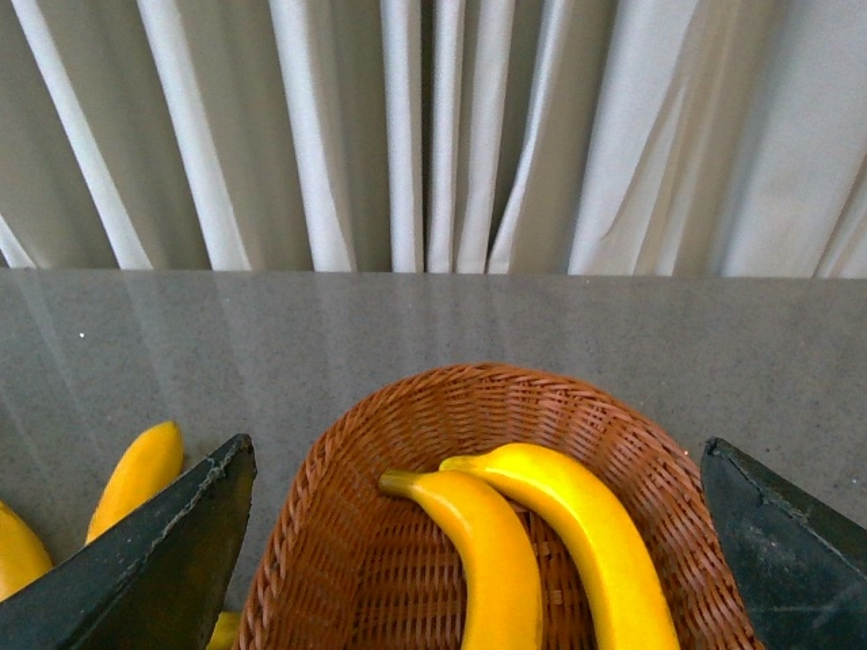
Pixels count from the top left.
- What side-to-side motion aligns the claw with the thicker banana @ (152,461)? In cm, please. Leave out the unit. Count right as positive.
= -20.2
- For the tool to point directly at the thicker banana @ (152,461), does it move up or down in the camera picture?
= down
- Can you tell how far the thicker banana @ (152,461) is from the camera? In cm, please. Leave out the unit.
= 36.8
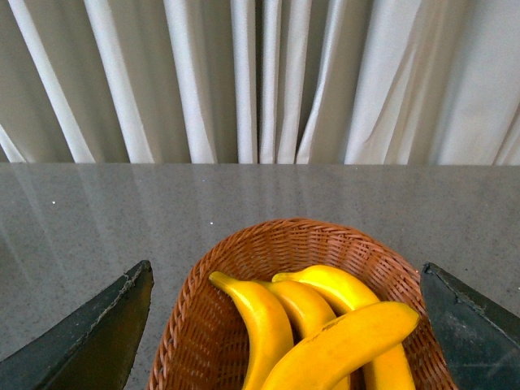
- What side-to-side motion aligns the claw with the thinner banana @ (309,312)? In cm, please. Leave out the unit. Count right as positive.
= 3.8
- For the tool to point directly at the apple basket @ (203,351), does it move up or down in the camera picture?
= down
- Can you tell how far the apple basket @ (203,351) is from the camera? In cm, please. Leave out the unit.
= 29.7
